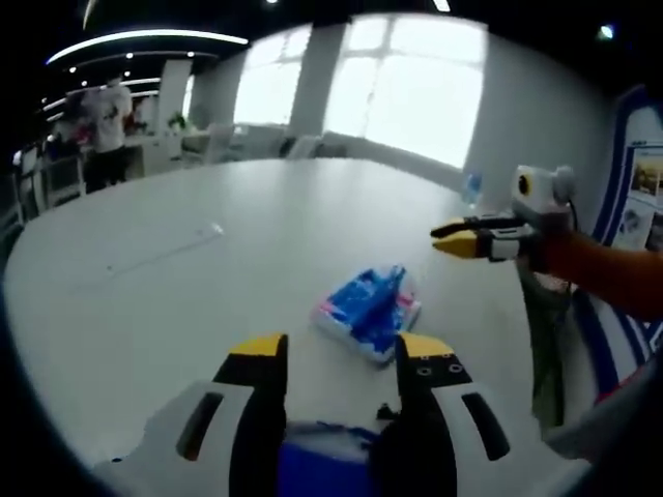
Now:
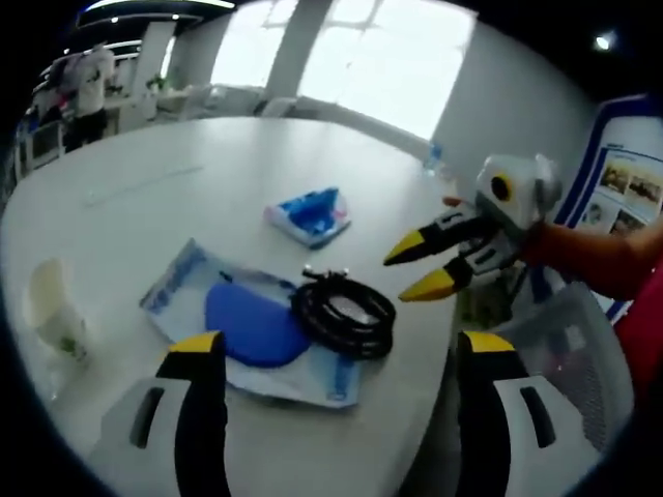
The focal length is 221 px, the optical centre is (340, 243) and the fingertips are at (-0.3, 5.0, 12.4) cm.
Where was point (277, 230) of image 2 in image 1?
[331, 340]
